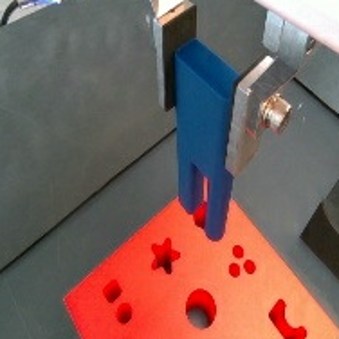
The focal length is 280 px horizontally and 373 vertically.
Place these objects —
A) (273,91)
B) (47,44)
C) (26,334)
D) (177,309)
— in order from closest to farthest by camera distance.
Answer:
1. (273,91)
2. (177,309)
3. (26,334)
4. (47,44)

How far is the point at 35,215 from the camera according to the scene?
0.405m

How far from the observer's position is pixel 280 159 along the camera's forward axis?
492 millimetres

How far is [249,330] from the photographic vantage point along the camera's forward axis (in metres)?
0.310

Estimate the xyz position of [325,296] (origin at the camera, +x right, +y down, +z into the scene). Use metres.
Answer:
(0.219, 0.134, 0.377)

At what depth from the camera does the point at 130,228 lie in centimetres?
42.5

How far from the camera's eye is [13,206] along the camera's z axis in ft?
1.284

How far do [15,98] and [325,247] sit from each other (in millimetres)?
454

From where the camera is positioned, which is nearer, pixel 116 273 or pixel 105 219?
pixel 116 273

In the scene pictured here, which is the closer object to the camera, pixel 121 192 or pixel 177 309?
pixel 177 309

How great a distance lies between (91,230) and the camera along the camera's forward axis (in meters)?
0.424

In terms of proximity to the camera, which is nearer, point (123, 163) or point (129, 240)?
point (129, 240)

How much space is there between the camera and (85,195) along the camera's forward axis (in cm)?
43.8

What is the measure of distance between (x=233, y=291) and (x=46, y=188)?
278 mm

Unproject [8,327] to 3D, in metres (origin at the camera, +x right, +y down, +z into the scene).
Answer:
(-0.201, 0.148, 0.359)

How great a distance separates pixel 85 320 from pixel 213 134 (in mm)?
251

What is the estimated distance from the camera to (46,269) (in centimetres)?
39.5

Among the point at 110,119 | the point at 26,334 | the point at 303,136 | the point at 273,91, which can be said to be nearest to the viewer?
the point at 273,91

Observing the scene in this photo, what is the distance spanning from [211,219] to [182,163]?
34mm

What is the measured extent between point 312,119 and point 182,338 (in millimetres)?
414

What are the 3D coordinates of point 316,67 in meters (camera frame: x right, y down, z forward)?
(0.297, -0.155, 0.555)

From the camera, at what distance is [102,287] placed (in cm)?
33.4

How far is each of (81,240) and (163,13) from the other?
1.092 feet
